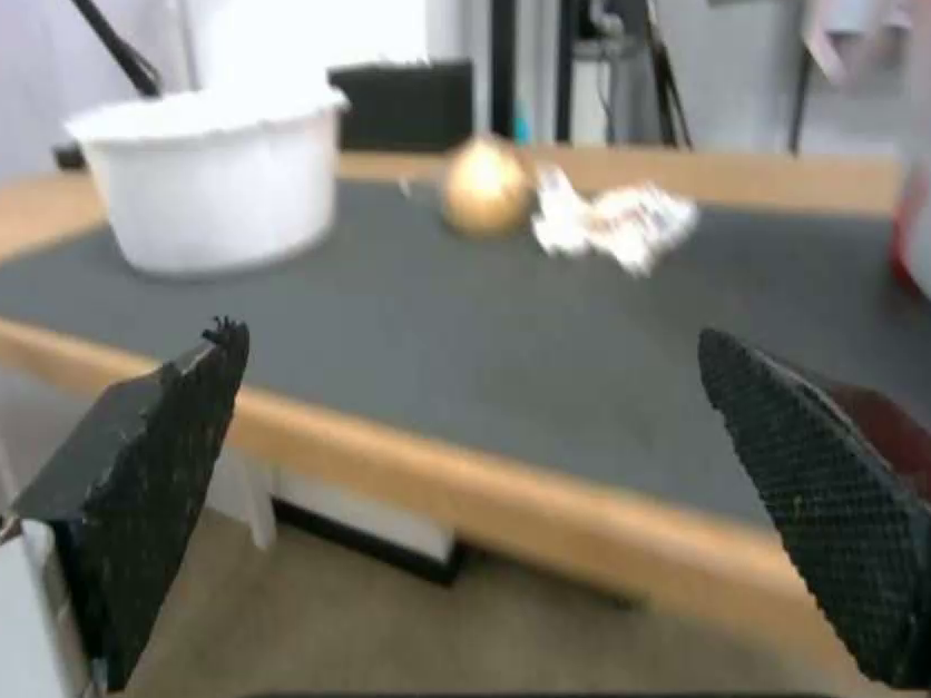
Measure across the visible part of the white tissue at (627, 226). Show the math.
True size ≈ 12.5 cm
Opposite edges: (540, 211), (686, 237)
Apparent size = √((686 − 540)² + (237 − 211)²) = 148 px
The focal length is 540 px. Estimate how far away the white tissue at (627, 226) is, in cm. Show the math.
Depth = focal length × true size ÷ apparent size = 540 × 12.5 ÷ 148 = 45.6 cm
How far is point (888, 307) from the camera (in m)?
0.337
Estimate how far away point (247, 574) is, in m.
1.282
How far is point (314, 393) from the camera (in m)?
0.306
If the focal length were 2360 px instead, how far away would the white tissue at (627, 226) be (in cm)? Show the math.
Depth = focal length × true size ÷ apparent size = 2360 × 12.5 ÷ 148 = 199.3 cm
